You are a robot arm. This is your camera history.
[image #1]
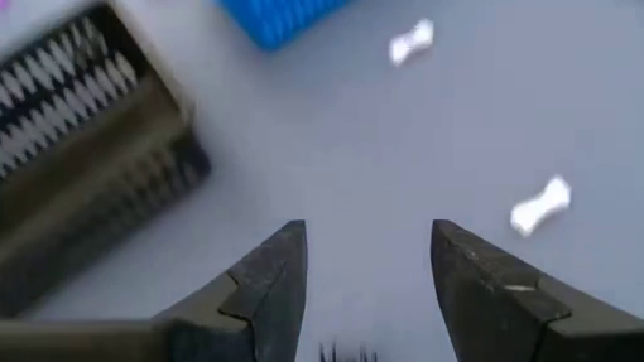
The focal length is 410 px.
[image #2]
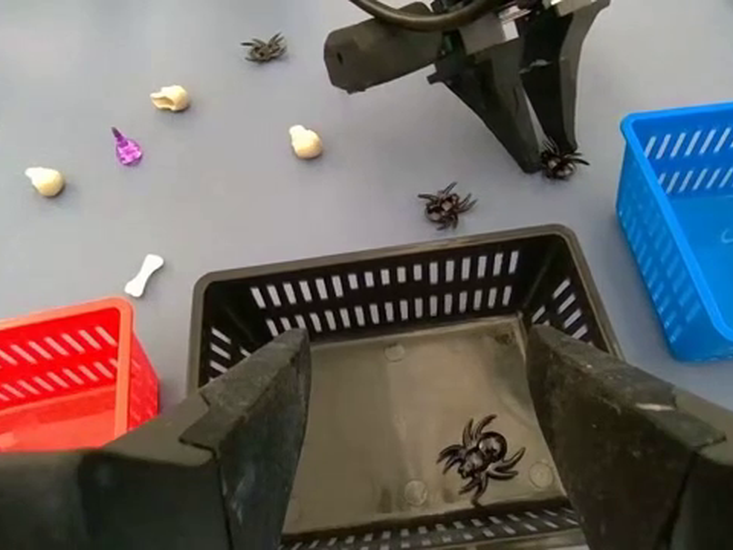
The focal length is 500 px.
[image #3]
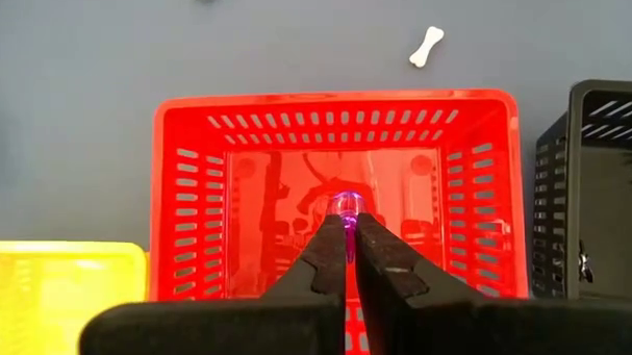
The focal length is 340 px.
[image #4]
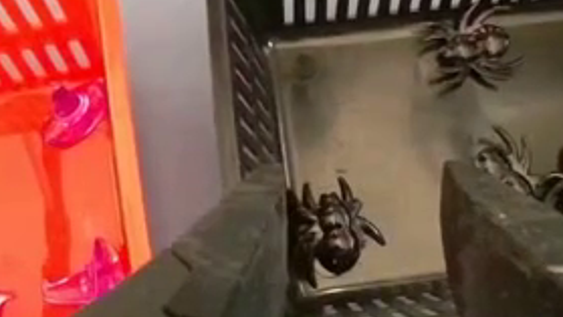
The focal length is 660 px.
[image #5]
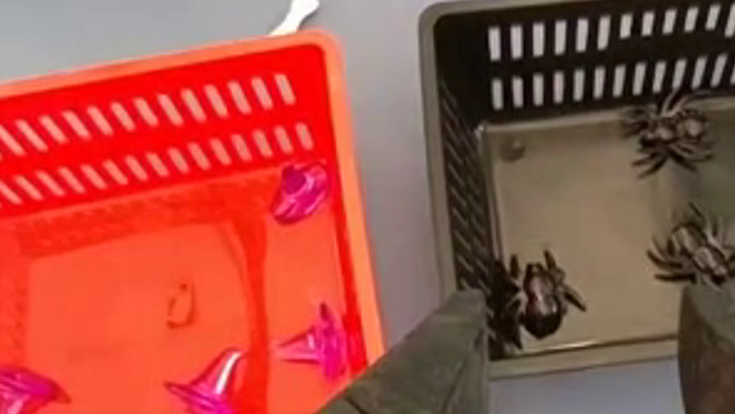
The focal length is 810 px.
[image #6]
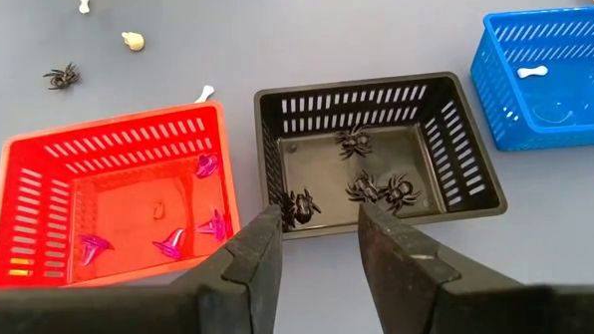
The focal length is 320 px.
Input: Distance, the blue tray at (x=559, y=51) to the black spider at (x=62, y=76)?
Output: Approximately 0.472 meters.
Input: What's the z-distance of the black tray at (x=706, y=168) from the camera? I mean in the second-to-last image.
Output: 0.261 meters.
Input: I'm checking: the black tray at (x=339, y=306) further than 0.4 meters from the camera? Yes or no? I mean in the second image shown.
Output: No.
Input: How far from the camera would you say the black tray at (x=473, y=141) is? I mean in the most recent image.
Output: 0.230 meters, roughly.
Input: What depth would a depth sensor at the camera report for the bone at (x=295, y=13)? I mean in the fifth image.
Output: Depth: 0.309 meters.
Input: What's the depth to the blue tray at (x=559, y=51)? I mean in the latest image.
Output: The depth is 0.306 meters.
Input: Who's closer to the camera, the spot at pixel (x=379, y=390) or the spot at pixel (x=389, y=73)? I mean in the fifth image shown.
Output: I'd say the spot at pixel (x=379, y=390).
